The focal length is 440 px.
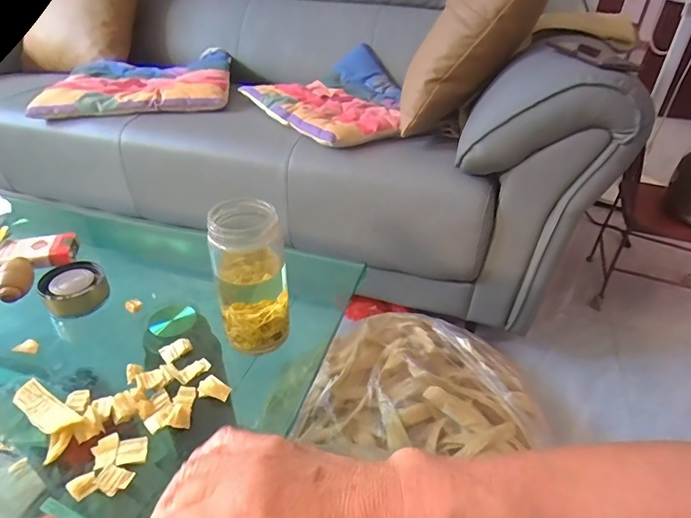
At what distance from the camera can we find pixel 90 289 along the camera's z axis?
0.513m

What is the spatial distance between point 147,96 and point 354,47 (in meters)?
0.555

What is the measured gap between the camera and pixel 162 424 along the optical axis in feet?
1.289

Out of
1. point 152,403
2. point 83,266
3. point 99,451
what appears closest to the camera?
point 99,451

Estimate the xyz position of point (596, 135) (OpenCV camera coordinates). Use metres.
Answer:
(0.397, -0.196, 0.702)

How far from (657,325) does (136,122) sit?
4.653 feet

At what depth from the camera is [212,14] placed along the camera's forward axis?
1.322 metres

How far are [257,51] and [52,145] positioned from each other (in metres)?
0.647

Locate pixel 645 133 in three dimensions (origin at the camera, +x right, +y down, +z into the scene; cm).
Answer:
(47.6, -19.9, 70.3)

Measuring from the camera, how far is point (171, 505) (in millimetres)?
239

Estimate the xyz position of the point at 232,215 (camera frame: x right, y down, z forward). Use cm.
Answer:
(-10.7, -4.1, 41.8)

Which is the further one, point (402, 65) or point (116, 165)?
point (402, 65)

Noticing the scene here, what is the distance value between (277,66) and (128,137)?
587mm

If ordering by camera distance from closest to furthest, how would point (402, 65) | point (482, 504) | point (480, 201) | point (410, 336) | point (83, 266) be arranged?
point (482, 504) → point (83, 266) → point (480, 201) → point (410, 336) → point (402, 65)

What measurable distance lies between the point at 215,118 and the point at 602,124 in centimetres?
78.6

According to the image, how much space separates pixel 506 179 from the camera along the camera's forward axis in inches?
31.79

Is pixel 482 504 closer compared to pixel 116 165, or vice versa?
pixel 482 504

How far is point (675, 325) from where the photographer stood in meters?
1.184

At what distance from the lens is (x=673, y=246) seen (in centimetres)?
138.6

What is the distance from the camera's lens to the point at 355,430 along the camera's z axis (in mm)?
754

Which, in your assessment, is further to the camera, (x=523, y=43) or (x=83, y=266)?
(x=523, y=43)

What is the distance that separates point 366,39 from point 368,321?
2.479 ft

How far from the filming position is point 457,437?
2.370 feet
